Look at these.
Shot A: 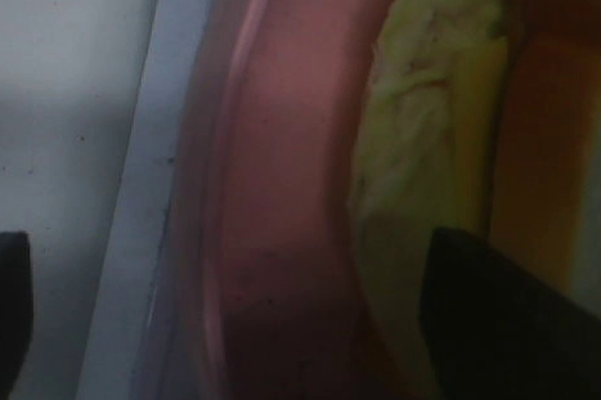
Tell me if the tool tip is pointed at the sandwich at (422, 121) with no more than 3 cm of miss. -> no
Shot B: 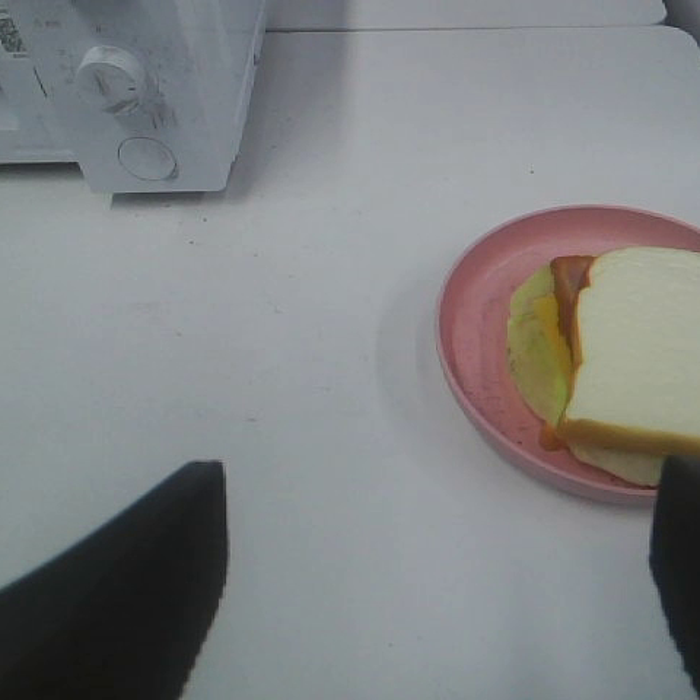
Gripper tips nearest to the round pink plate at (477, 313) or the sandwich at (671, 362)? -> the sandwich
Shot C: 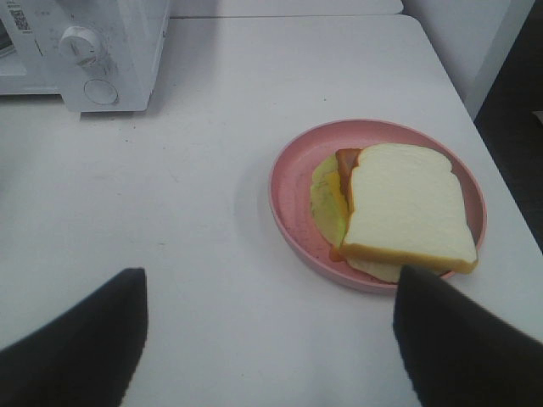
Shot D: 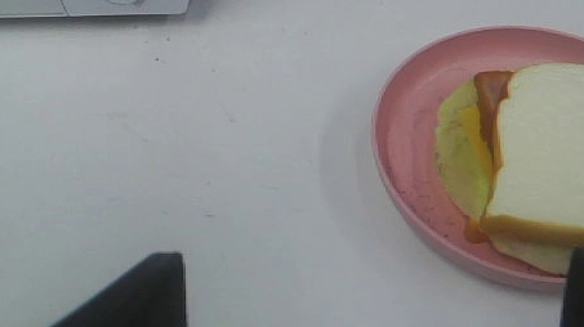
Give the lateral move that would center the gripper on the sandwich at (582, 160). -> 12.5 cm right
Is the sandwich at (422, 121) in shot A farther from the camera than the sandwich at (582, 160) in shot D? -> no
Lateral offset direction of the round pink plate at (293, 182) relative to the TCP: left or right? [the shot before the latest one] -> right
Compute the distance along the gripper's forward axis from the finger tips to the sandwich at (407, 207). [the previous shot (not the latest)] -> 24.0 cm
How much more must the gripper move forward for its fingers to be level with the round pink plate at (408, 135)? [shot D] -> 31.0 cm
